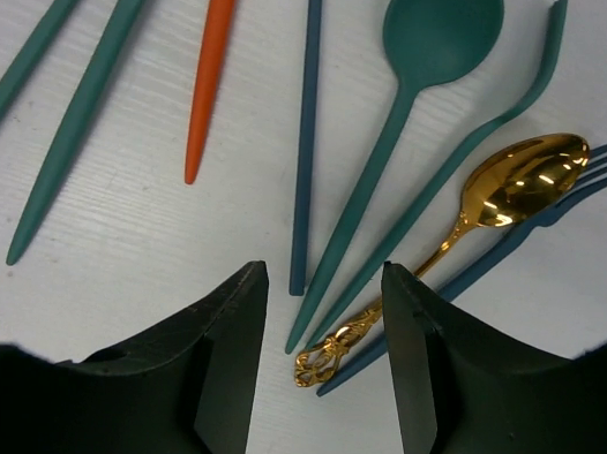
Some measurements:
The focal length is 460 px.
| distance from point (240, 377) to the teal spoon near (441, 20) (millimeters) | 132 |
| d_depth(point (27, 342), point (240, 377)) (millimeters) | 98 |
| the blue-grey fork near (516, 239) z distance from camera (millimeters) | 194 |
